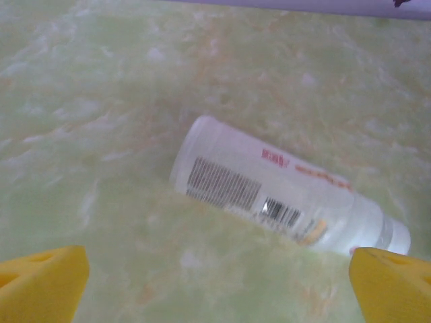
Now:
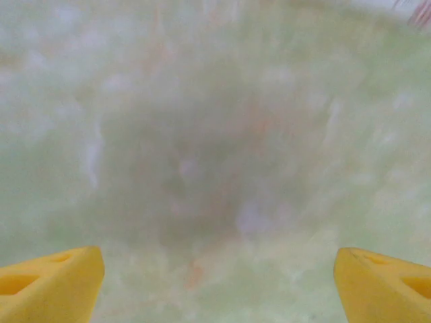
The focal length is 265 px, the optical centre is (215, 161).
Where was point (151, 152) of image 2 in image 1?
[130, 207]
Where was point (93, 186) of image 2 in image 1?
[85, 225]
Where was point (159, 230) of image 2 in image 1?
[126, 260]
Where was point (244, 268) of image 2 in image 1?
[179, 292]
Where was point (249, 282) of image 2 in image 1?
[181, 302]
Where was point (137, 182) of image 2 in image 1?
[117, 225]
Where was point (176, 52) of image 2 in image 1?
[156, 144]
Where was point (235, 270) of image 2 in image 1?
[173, 293]
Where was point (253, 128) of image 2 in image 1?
[198, 199]
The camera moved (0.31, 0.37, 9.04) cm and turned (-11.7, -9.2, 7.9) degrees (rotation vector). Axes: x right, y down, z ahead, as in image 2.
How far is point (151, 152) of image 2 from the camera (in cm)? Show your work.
In image 1: (130, 207)
Lens distortion: small
Corrected for the turn = (130, 207) rotated by (11.7, 9.2, -7.9) degrees = (179, 160)
Shift in x = 179 - 151 = 28 px
Pixels from centre = 179 - 215 = -36 px
Depth = (focal length * move right - pixels from centre * move ahead) / shift = (265 * 0.31 - (-36) * 9.04) / 28 = (82.15 - (-325.44)) / 28 = 407.59 / 28 = 14.6 cm
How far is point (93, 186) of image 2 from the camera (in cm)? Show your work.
In image 1: (85, 225)
Lens distortion: small
Corrected for the turn = (85, 225) rotated by (11.7, 9.2, -7.9) degrees = (143, 180)
Shift in x = 143 - 93 = 50 px
Pixels from centre = 143 - 215 = -72 px
Depth = (focal length * move right - pixels from centre * move ahead) / shift = (265 * 0.31 - (-72) * 9.04) / 50 = (82.15 - (-650.88)) / 50 = 733.03 / 50 = 14.7 cm
